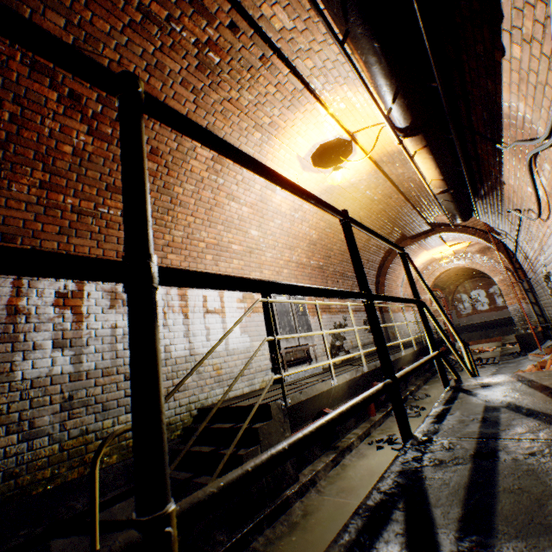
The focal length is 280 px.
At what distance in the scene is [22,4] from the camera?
2369 millimetres

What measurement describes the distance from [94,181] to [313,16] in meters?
3.07

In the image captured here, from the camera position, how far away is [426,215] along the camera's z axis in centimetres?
881

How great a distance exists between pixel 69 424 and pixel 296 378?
356 centimetres

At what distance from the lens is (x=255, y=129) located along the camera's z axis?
4.24 m

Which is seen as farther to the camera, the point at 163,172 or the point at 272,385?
the point at 272,385

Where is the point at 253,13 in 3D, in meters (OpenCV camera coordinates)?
(-0.23, -2.69, 2.82)

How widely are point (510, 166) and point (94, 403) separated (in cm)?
606

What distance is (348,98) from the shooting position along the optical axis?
13.0 ft

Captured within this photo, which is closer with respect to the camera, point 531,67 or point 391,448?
point 531,67

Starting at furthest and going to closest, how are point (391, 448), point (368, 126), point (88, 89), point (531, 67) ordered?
1. point (368, 126)
2. point (391, 448)
3. point (88, 89)
4. point (531, 67)

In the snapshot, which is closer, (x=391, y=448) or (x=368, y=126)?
(x=391, y=448)

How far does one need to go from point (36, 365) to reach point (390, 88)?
4.34 m

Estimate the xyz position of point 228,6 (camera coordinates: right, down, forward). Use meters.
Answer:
(-0.46, -2.59, 2.65)

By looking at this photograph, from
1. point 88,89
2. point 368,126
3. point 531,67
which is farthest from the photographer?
point 368,126

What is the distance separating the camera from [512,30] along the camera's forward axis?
1.98m

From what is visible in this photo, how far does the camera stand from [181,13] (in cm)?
263

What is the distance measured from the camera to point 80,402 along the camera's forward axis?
9.75 feet

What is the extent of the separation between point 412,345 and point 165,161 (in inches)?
336

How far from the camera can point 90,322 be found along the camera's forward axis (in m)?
3.26

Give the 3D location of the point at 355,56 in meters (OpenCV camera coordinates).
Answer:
(0.66, -1.82, 2.28)

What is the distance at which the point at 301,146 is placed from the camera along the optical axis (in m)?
4.65

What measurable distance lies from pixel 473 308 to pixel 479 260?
1539cm
